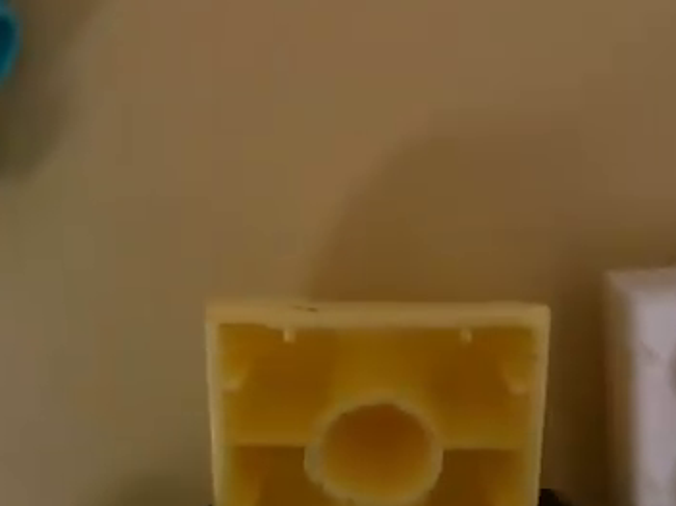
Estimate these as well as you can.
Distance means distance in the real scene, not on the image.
Query: If I drew a straight line from the spot at pixel column 636, row 47 to the spot at pixel column 97, row 455, how long would it be?
Result: approx. 86 millimetres
Query: I want to know how far the spot at pixel column 370, row 147 is from the spot at pixel column 632, row 91.
Result: approx. 31 millimetres
Query: Work out how far the spot at pixel column 226, row 416 is from the camera's viewpoint.
Result: approx. 76 millimetres
Query: What is the Euclidean distance between the spot at pixel column 70, row 179 and the spot at pixel column 158, row 124?
Result: approx. 13 millimetres
